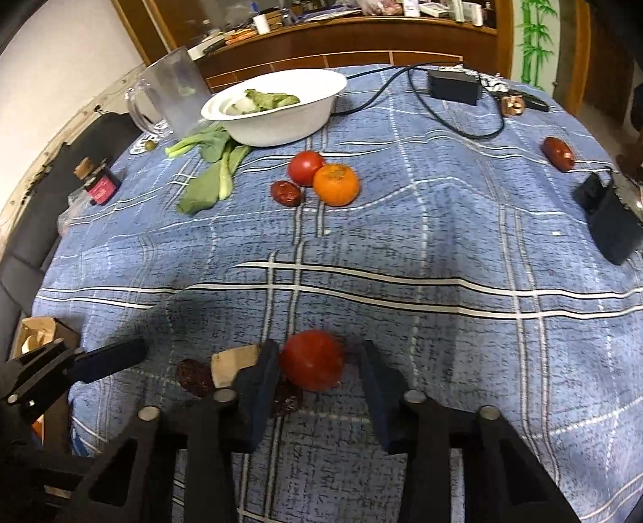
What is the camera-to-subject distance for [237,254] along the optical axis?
0.589 ft

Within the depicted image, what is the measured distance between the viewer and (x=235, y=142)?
26.2cm

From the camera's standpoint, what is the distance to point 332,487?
9.1 cm

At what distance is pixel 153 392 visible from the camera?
135mm

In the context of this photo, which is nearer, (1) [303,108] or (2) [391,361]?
(2) [391,361]

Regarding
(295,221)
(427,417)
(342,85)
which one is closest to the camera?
(427,417)

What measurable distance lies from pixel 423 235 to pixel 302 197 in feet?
0.316

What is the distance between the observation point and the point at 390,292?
5.55 inches

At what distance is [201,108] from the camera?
0.934 feet

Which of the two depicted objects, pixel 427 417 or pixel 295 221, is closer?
pixel 427 417

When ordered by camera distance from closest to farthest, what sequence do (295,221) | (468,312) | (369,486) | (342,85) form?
(369,486) → (468,312) → (295,221) → (342,85)

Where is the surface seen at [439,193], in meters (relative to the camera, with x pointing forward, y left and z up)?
(0.146, -0.074, 0.043)

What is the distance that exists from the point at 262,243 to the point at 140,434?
144 mm

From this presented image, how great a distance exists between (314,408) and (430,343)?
69 mm

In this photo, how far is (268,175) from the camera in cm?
22.4

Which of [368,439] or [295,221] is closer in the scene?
[368,439]

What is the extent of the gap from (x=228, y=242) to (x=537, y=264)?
0.224 metres

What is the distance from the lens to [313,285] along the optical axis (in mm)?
154

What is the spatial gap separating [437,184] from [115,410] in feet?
0.954

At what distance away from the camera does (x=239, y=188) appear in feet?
0.734

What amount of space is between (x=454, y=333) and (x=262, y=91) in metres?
0.317

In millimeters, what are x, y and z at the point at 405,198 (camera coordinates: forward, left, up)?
(160, -55, 42)

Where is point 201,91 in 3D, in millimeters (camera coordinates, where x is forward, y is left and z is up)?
(271, 162, 237)
